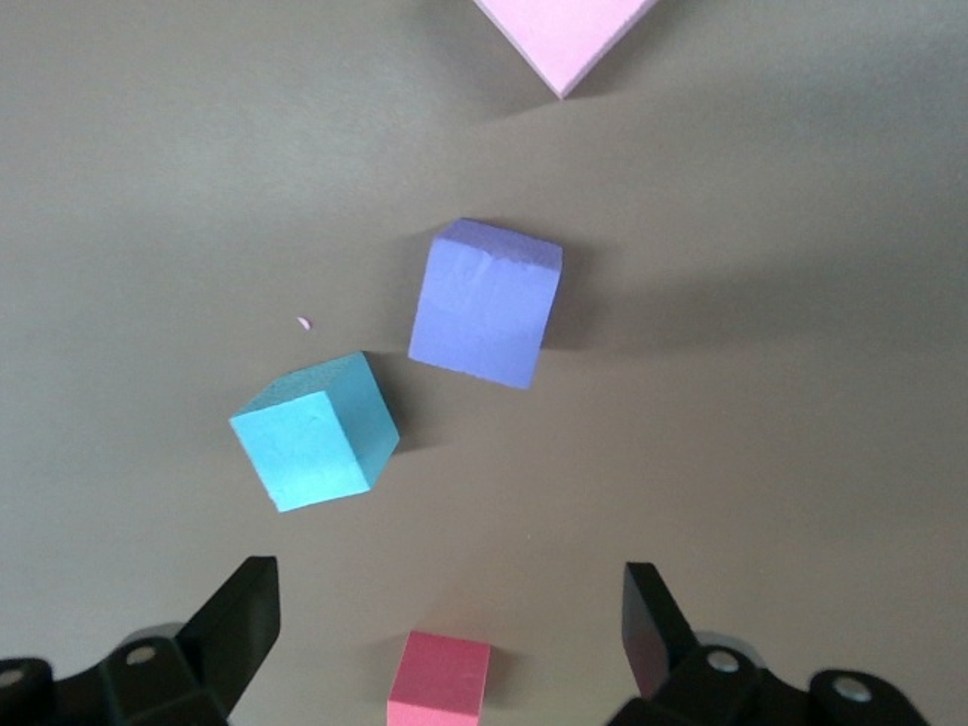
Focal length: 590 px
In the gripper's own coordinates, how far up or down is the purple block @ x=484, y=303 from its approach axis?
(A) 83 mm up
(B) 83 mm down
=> (A)
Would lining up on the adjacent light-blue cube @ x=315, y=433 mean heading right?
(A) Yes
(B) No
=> (B)
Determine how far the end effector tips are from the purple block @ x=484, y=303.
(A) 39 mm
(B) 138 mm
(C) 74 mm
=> (B)
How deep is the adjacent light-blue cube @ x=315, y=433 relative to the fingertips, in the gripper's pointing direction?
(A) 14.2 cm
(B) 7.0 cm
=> (A)
